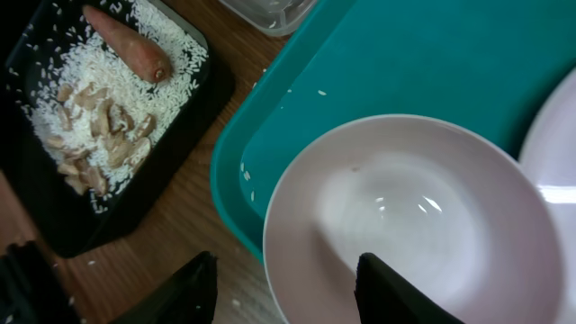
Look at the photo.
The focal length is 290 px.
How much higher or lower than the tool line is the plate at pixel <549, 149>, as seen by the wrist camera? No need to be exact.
up: 19 millimetres
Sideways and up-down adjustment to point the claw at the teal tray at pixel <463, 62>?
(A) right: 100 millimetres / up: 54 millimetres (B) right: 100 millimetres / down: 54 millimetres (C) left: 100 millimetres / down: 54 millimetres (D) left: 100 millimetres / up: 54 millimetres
A
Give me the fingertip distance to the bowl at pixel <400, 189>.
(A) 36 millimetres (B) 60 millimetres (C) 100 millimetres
C
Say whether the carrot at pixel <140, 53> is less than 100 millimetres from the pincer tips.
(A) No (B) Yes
A
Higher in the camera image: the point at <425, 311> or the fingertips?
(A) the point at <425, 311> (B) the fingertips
B
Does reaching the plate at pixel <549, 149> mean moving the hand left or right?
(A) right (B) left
A
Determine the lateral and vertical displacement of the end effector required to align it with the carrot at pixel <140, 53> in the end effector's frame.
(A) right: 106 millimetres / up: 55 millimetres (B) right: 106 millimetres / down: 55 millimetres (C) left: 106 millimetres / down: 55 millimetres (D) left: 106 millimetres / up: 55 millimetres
D
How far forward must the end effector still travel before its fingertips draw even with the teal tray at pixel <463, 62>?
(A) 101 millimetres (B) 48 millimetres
A
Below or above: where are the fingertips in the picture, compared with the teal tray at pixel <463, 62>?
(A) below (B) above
A
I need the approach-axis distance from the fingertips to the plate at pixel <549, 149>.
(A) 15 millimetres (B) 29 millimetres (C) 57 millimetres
C
